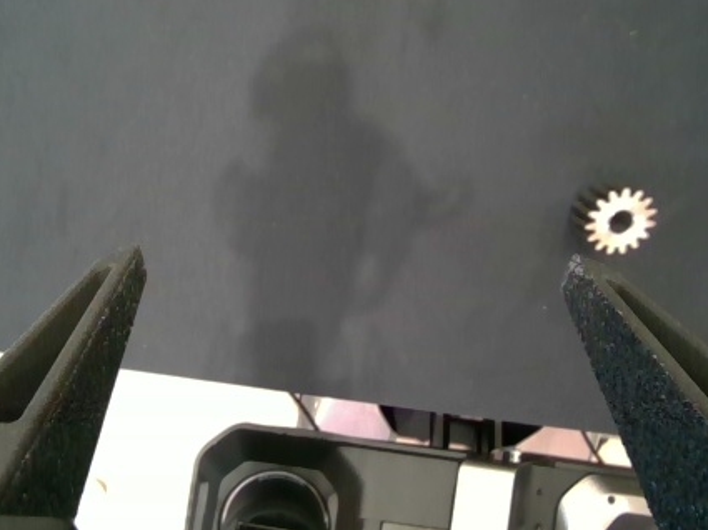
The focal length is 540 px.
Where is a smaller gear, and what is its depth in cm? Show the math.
Pixel: (615, 212)
Edges: (613, 189), (616, 253)
Size in pixels = √((616 - 613)² + (253 - 189)²) = 64 px
Real size ≈ 4.1 cm
Distance = focal length × real size / size in pixels = 540 × 4.1 / 64 = 34.6 cm
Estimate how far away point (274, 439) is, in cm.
47.7
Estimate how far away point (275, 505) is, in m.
0.416
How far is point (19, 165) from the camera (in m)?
0.350
